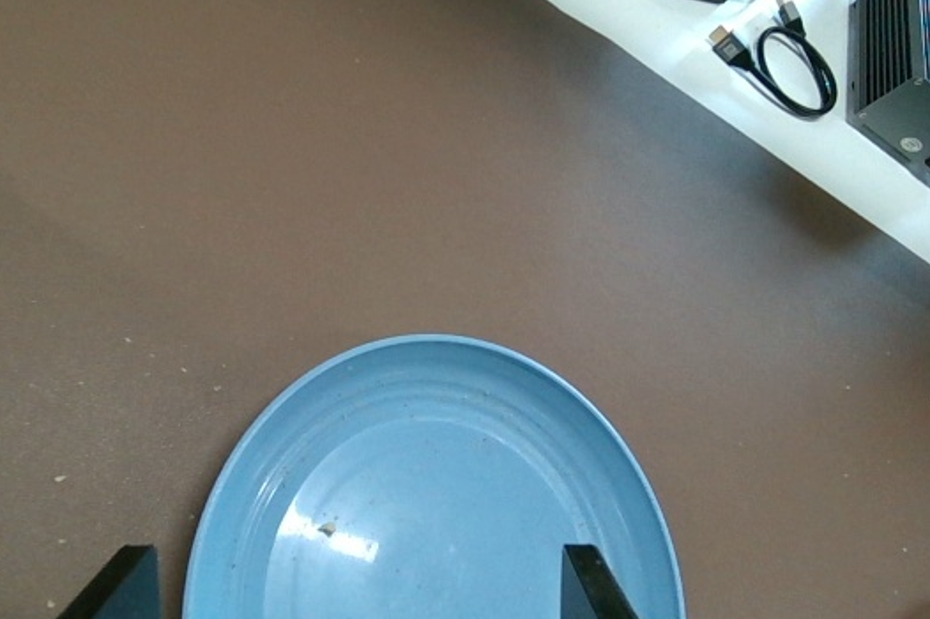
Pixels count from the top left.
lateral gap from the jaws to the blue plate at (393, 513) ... Right 0.5 cm.
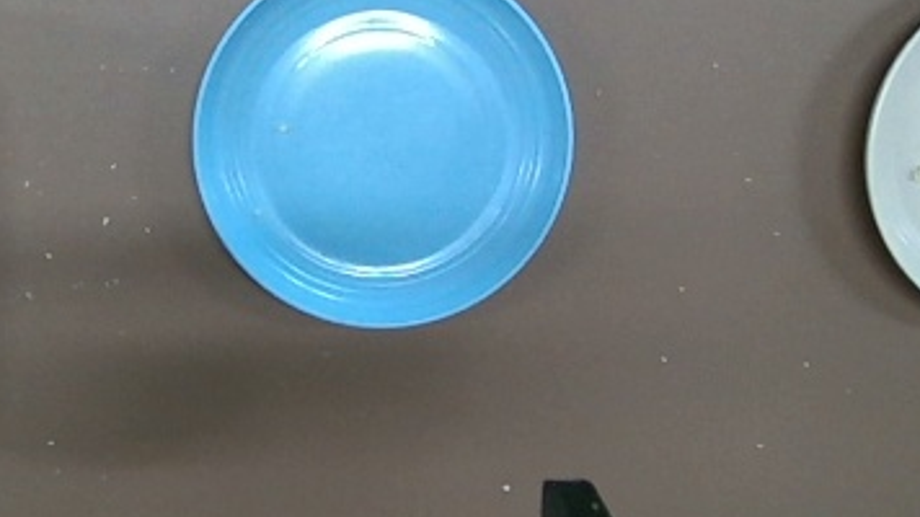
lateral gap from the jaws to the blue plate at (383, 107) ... Right 4.7 cm.
